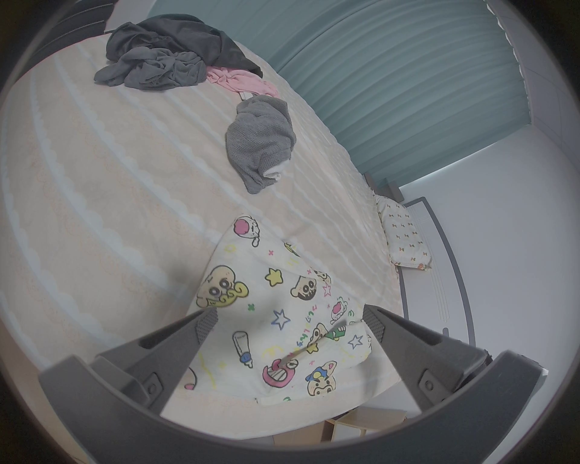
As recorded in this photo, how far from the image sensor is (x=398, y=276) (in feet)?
3.333

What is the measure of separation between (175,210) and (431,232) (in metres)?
1.584

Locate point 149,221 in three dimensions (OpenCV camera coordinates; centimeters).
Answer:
(-15.1, -1.1, 13.4)

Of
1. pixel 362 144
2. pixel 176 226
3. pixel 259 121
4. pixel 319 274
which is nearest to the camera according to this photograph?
pixel 176 226

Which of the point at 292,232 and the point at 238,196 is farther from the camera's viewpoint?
the point at 292,232

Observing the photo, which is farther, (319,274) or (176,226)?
(319,274)

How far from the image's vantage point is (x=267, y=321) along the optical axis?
0.489 feet

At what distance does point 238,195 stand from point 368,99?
58.85 inches

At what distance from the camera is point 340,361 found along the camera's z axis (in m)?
0.184

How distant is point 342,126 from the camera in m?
1.226

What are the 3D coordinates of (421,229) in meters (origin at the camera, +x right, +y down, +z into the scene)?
(1.149, -0.020, 1.100)

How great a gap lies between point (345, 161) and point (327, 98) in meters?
0.668

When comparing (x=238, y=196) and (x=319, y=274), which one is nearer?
(x=238, y=196)

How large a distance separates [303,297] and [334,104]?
152.5 centimetres

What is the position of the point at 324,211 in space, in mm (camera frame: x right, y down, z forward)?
(98, -57, 424)

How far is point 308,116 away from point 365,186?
72.0 cm

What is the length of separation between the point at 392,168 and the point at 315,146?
135.6 centimetres

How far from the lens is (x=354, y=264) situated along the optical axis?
0.454 m

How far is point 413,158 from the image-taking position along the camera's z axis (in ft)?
4.173

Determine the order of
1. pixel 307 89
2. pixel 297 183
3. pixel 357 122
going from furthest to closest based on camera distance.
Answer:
pixel 357 122, pixel 307 89, pixel 297 183

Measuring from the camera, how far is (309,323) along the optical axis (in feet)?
0.622

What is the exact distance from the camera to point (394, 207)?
1.176 metres

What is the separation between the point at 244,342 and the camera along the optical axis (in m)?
0.124
